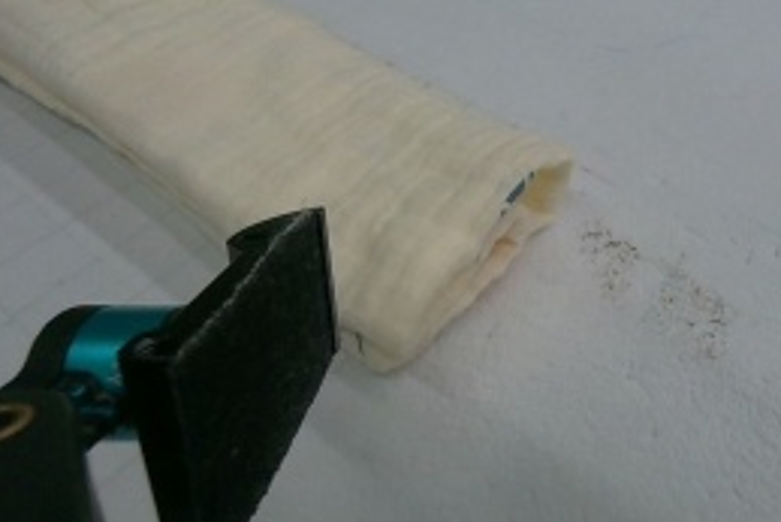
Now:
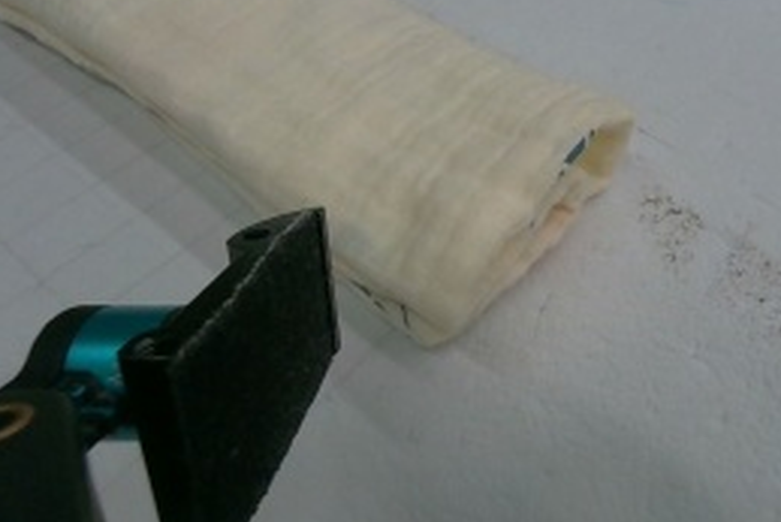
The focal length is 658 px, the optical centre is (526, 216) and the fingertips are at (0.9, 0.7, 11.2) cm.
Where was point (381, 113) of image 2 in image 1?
[342, 160]
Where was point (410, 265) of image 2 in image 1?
[364, 298]
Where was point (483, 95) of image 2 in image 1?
[435, 142]
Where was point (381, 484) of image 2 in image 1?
[336, 500]
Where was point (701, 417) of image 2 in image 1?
[633, 432]
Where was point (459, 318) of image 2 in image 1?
[409, 345]
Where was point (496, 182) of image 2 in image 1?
[444, 221]
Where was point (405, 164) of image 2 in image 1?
[363, 207]
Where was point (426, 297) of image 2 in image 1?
[378, 326]
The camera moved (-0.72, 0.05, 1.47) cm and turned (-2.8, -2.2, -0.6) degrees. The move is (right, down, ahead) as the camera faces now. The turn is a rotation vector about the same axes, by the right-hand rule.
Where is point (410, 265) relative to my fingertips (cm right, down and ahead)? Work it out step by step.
Match in image 1: (364, 298)
Lens distortion: small
Corrected for the turn = (364, 298) rotated by (2.8, 2.2, 0.6) degrees = (391, 263)
Parallax in x = 391 - 410 = -19 px
Pixels from centre = 391 - 526 = -135 px
Depth = (focal length * move right - pixels from centre * move ahead) / parallax = (658 * (-0.72) - (-135) * 1.47) / (-19) = (-473.76 - (-198.45)) / (-19) = -275.31 / (-19) = 14.5 cm
Right of the camera = (x - centre x) * depth / focal length = (410 - 526) * 14.5 / 658 = -2.6 cm
Down from the camera = (y - centre y) * depth / focal length = (265 - 216) * 14.5 / 658 = 1.1 cm
Offset = (right, down, depth) - fingertips = (-2.6, 1.1, 14.5) - (0.9, 0.7, 11.2) = (-3.5, 0.4, 3.3) cm
Would closing now pinch that exact spot? no
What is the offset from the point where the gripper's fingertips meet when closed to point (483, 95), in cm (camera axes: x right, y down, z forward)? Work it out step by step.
Match in image 1: (435, 142)
Lens distortion: small
Corrected for the turn = (435, 142) rotated by (2.8, 2.2, 0.6) degrees = (461, 109)
Parallax in x = 461 - 483 = -22 px
Pixels from centre = 461 - 526 = -65 px
Depth = (focal length * move right - pixels from centre * move ahead) / parallax = (658 * (-0.72) - (-65) * 1.47) / (-22) = (-473.76 - (-95.55)) / (-22) = -378.21 / (-22) = 17.2 cm
Right of the camera = (x - centre x) * depth / focal length = (483 - 526) * 17.2 / 658 = -1.1 cm
Down from the camera = (y - centre y) * depth / focal length = (95 - 216) * 17.2 / 658 = -3.2 cm
Offset = (right, down, depth) - fingertips = (-1.1, -3.2, 17.2) - (0.9, 0.7, 11.2) = (-2.0, -3.9, 6.0) cm
Would closing now pinch that exact spot? no
